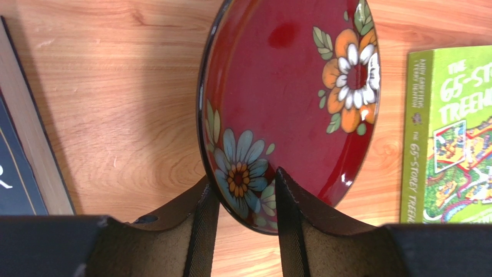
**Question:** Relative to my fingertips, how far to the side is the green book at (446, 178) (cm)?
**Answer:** right 17.7 centimetres

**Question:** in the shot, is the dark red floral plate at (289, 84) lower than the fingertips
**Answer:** no

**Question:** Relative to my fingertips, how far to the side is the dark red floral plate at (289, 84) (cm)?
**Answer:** right 2.2 centimetres

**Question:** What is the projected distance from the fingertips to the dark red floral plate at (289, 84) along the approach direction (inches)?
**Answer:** 1.2 inches

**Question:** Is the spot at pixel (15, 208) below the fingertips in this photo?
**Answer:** yes

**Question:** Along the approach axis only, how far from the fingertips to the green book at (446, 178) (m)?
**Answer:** 0.036 metres

